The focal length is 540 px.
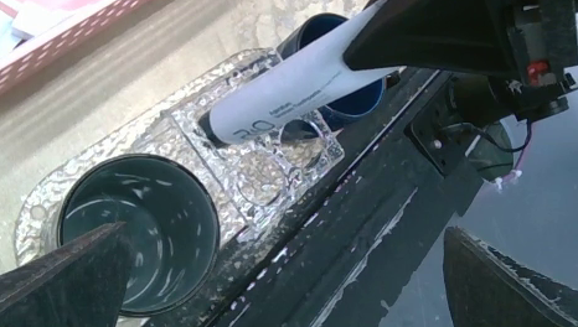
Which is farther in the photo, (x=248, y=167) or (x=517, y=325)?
(x=248, y=167)

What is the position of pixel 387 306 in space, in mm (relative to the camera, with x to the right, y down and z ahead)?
(89, 128, 480)

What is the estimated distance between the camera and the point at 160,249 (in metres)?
0.380

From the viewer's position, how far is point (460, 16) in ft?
0.678

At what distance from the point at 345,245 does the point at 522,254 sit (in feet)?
0.829

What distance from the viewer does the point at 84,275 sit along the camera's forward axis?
0.120m

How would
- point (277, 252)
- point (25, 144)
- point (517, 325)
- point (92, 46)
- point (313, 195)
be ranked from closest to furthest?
1. point (517, 325)
2. point (25, 144)
3. point (92, 46)
4. point (277, 252)
5. point (313, 195)

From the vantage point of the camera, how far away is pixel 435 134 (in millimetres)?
575

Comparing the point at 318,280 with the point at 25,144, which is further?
the point at 318,280

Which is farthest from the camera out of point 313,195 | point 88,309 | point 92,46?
point 313,195

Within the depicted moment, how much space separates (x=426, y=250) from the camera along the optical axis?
524 millimetres

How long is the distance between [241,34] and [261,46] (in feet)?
0.070

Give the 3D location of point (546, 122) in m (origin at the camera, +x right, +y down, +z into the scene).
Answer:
(0.349, -0.056, 0.705)

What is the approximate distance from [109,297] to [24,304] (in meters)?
0.041

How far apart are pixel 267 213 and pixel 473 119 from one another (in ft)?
0.910

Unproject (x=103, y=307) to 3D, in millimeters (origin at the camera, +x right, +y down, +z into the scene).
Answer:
(-44, 34, 130)

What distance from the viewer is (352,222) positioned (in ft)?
1.604

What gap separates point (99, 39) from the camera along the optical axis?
1.348 feet

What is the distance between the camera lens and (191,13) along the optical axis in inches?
18.22

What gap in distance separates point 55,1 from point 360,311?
0.348 meters

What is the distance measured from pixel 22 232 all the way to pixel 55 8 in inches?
6.53

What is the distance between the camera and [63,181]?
371 millimetres

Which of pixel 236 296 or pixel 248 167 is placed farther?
pixel 248 167
